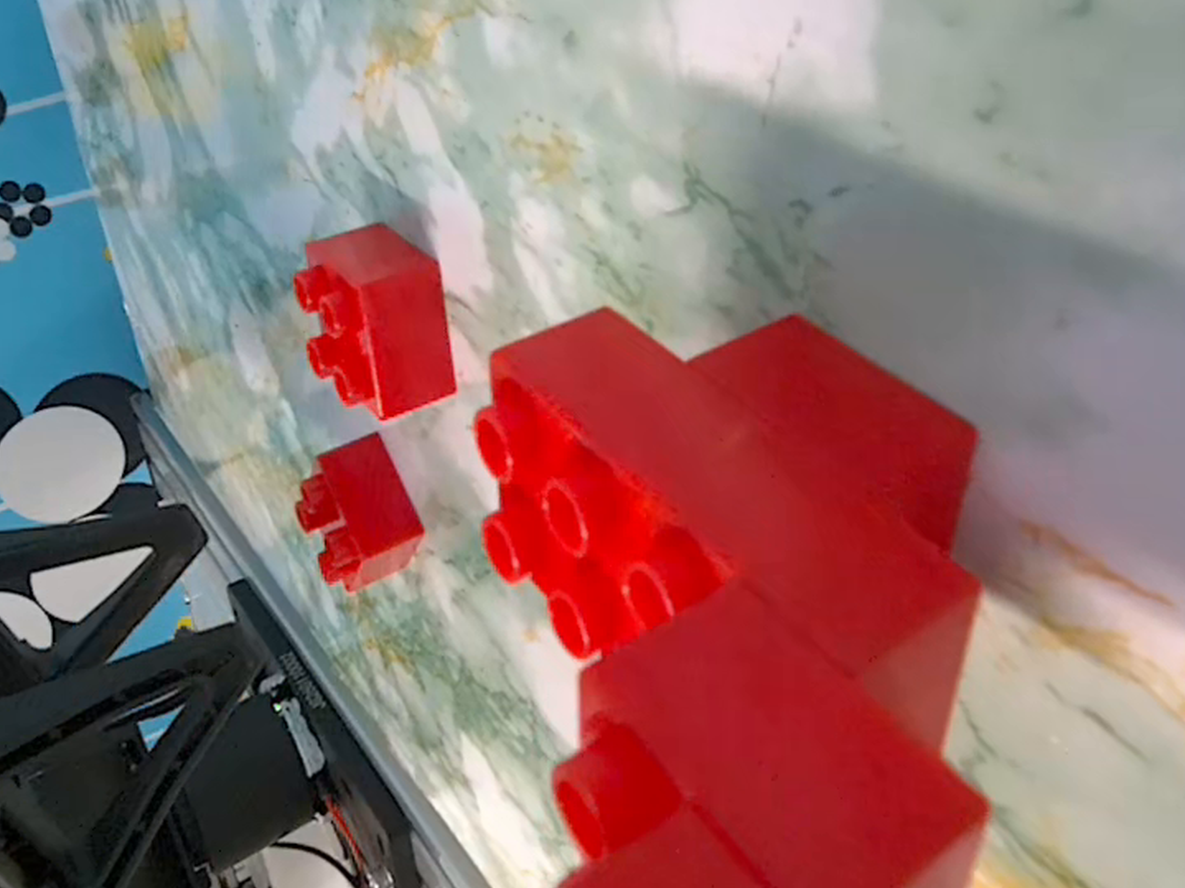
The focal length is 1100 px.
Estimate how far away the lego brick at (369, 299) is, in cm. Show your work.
Real size ≈ 4.0 cm
Edge pixels: (355, 231), (396, 418)
Size in pixels = sqrt((396 - 355)^2 + (418 - 231)^2) = 191 px
Depth = focal length * real size / size in pixels = 1100 * 4.0 / 191 = 23.0 cm
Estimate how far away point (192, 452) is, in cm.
57.3
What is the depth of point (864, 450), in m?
0.124
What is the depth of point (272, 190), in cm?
30.3
